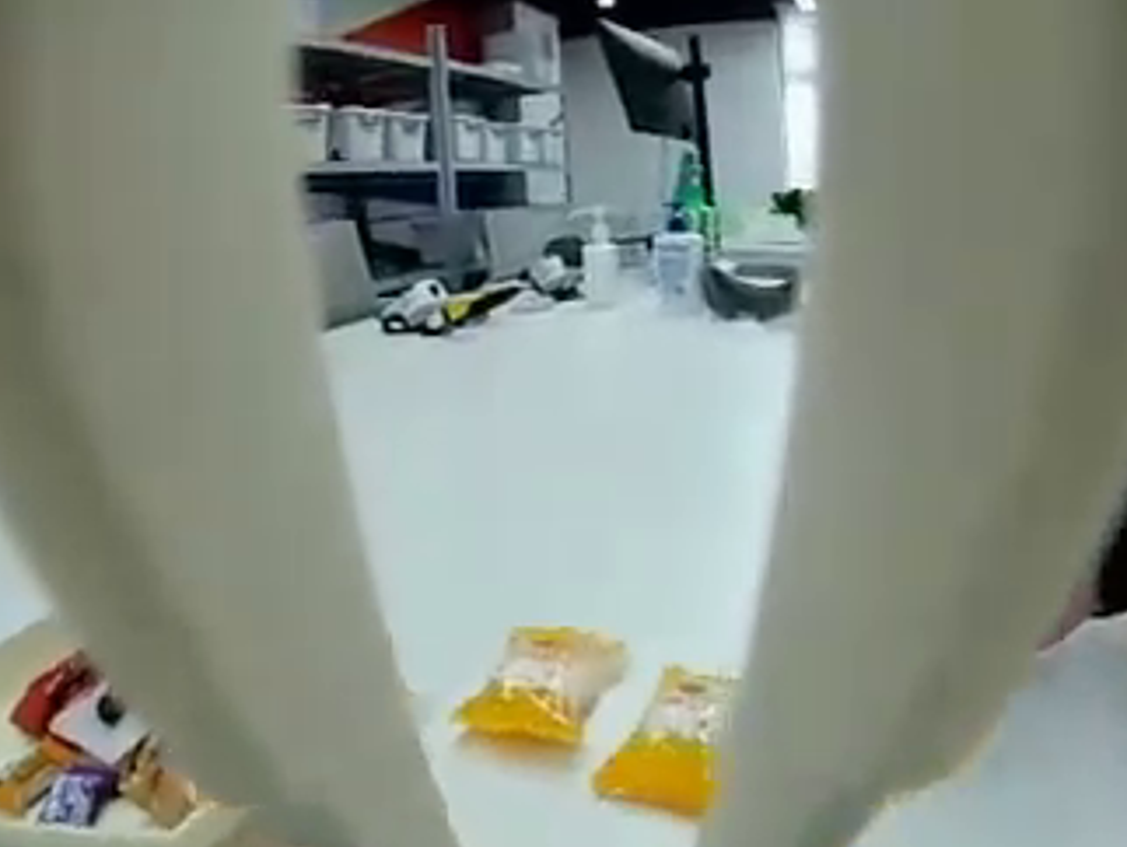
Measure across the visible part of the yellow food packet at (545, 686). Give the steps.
True size ≈ 4.0 cm
Endpoints: (502, 659), (591, 715)
Apparent size = √((591 - 502)² + (715 - 659)²) = 105 px
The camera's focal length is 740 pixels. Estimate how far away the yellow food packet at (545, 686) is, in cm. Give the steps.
Depth = focal length × true size / apparent size = 740 × 4.0 / 105 = 28.2 cm
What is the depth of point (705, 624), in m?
0.335
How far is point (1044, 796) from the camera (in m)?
0.210
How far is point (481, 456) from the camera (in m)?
0.575
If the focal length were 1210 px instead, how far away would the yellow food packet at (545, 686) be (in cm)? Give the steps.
Depth = focal length × true size / apparent size = 1210 × 4.0 / 105 = 46.1 cm
